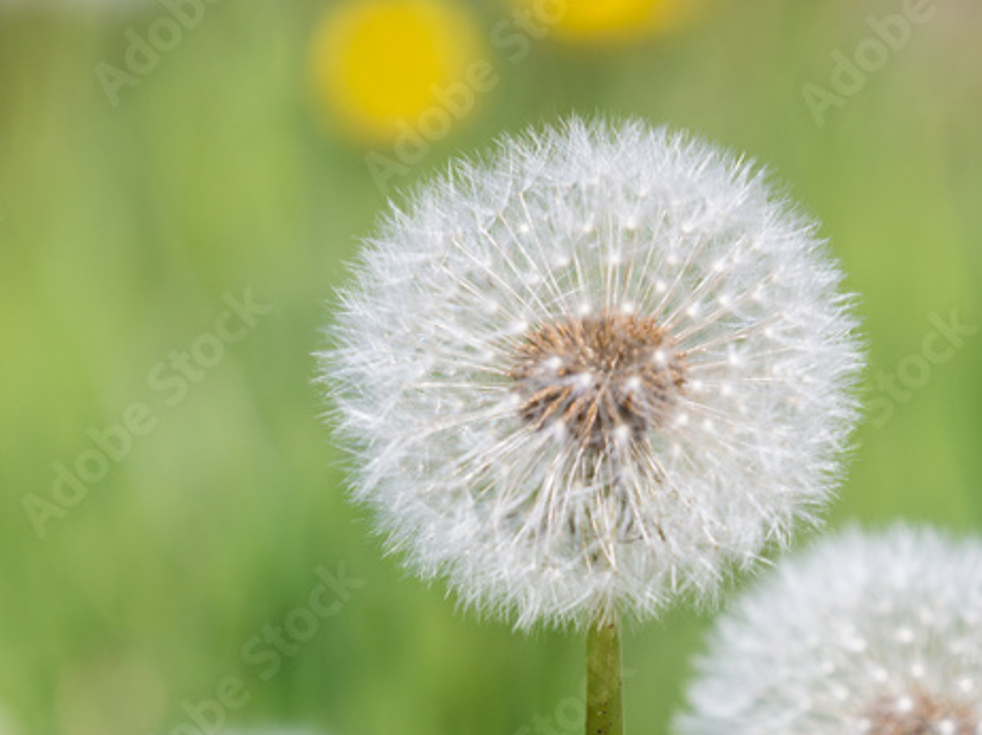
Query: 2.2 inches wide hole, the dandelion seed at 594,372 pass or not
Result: yes
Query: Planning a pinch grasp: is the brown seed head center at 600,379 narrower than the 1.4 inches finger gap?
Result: yes
